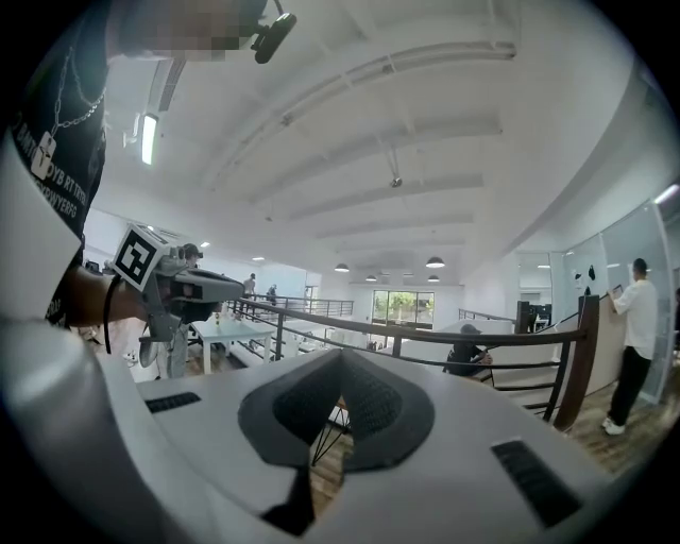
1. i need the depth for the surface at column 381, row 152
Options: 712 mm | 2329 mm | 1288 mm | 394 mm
2329 mm
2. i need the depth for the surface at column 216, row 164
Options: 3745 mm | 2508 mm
2508 mm
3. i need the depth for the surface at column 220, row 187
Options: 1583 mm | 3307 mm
3307 mm
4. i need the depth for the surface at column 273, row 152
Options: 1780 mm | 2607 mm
2607 mm
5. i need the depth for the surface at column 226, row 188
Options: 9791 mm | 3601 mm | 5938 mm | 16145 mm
3601 mm
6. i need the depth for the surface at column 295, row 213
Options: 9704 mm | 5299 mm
5299 mm
